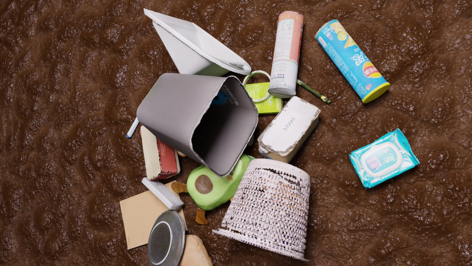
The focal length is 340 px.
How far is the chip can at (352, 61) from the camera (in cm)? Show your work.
Edge pixels: (321, 26), (379, 96)
Real size across the view ≈ 22.0 cm
Size in the image = sqrt((379 - 321)^2 + (96 - 26)^2) = 91 px
Distance = focal length * real size / size in the image = 340 * 22.0 / 91 = 82.2 cm
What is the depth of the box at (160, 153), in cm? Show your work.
Edge pixels: (143, 126), (151, 180)
Real size across the view ≈ 15.9 cm
Size in the image = sqrt((151 - 143)^2 + (180 - 126)^2) = 55 px
Distance = focal length * real size / size in the image = 340 * 15.9 / 55 = 98.3 cm
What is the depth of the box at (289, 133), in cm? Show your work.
Edge pixels: (309, 102), (267, 158)
Real size across the view ≈ 16.9 cm
Size in the image = sqrt((309 - 267)^2 + (158 - 102)^2) = 70 px
Distance = focal length * real size / size in the image = 340 * 16.9 / 70 = 82.1 cm
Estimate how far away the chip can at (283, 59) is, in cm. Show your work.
Edge pixels: (290, 11), (281, 97)
Real size across the view ≈ 22.4 cm
Size in the image = sqrt((290 - 281)^2 + (97 - 11)^2) = 86 px
Distance = focal length * real size / size in the image = 340 * 22.4 / 86 = 88.6 cm
